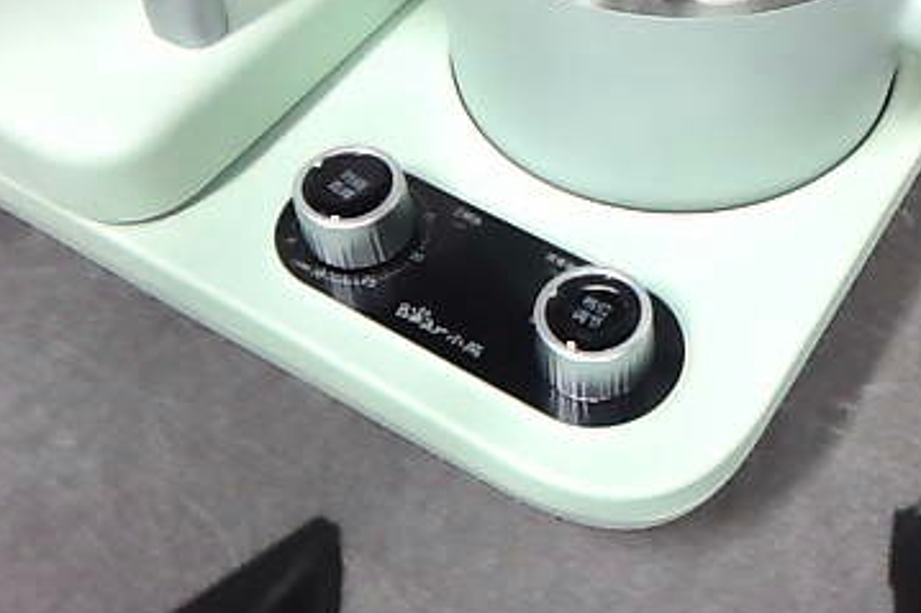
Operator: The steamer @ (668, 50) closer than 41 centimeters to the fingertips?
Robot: yep
